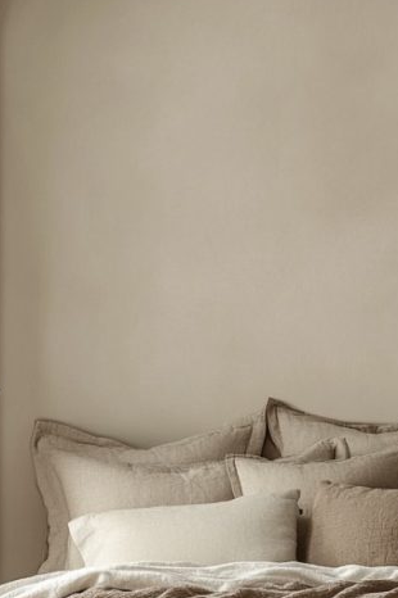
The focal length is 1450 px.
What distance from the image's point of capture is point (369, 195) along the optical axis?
5418mm

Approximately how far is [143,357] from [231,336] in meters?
0.34

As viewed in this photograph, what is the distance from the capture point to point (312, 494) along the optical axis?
474 centimetres

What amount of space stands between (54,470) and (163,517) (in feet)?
2.16

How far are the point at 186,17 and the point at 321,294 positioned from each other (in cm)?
115

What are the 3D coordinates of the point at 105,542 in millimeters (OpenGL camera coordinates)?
(-298, -779, -4615)

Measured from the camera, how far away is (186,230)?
213 inches

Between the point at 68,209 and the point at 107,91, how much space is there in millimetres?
465

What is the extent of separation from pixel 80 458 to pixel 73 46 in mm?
1547

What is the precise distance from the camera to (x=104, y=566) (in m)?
4.23

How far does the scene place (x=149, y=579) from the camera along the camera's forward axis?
3.85 meters

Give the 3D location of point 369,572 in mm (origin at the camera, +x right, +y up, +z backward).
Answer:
(464, -749, -3964)

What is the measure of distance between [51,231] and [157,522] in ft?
4.36

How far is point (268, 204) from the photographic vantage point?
5413mm

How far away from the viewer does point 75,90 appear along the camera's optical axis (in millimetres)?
5423

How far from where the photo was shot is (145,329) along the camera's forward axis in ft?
17.6

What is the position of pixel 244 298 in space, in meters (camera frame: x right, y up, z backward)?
(0.17, 0.00, -5.39)

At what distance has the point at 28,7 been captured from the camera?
5.42 m
